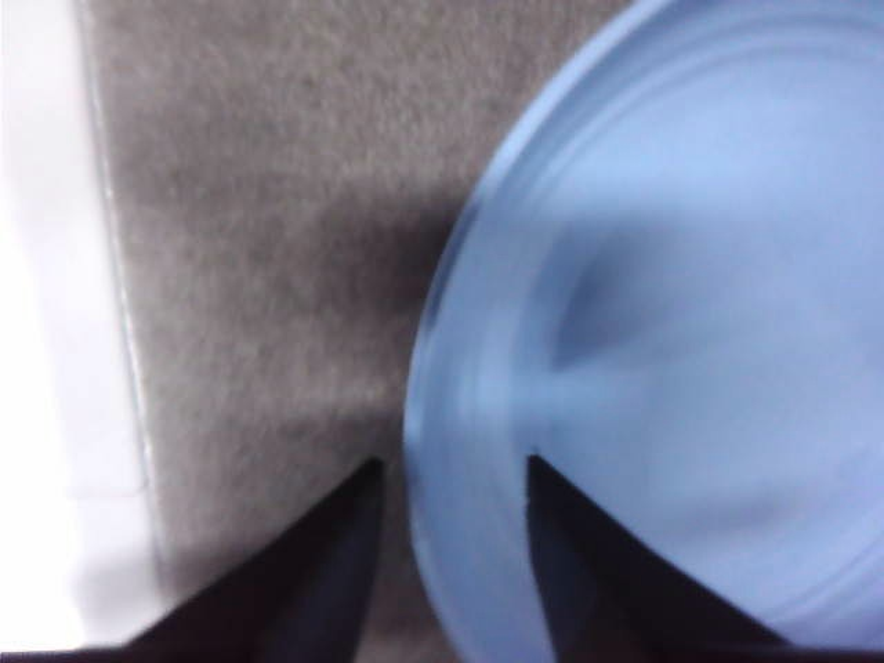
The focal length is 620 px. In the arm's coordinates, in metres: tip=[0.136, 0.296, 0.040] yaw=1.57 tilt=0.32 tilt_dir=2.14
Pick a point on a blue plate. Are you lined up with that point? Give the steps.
Blue plate: pixel (655, 311)
Going straight down, the gripper lands at: (433, 442)
Error right in the image ≈ 0.051 m
Error up in the image ≈ 0.030 m
Image right, in the arm's axes = (cos(yaw), sin(yaw)) = (cos(1.57), sin(1.57)) = (0.001, 1.000)
Image up, in the arm's axes = (-sin(yaw), cos(yaw)) = (-1.000, 0.001)
Move = error right × image right + error up × image up = 0.051 × (0.001, 1.000) + 0.030 × (-1.000, 0.001) = (-0.030, 0.051) m
Goal = tip + move = (0.136, 0.296) + (-0.030, 0.051) = (0.106, 0.347) m
Length of the move = √((-0.030)² + 0.051²) = 0.059 m
Lined up (within 0.02 m)? 0.059 ≥ 0.02, so no
